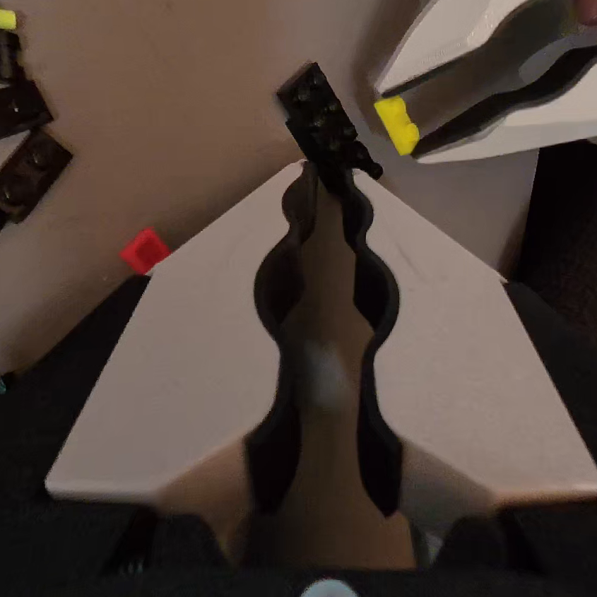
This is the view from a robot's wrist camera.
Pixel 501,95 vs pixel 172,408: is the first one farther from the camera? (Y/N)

Y.

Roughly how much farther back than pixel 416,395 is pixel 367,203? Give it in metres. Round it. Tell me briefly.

It's 0.04m farther away.

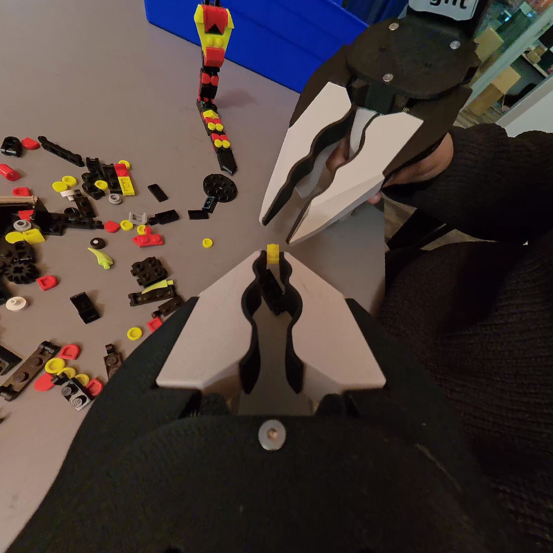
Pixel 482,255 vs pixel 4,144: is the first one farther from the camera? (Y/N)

Y.

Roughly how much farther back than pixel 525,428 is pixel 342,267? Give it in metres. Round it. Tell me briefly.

It's 0.11m farther away.

